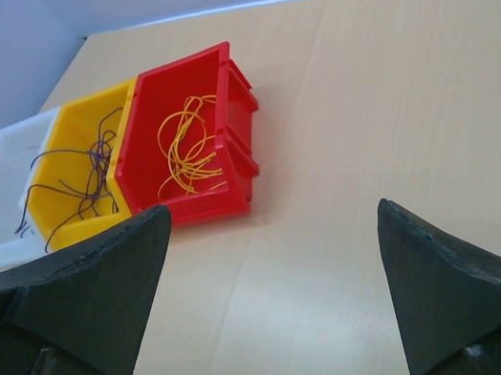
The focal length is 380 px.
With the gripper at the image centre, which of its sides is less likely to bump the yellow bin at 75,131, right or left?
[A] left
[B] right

B

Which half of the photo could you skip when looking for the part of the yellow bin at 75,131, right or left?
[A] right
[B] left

A

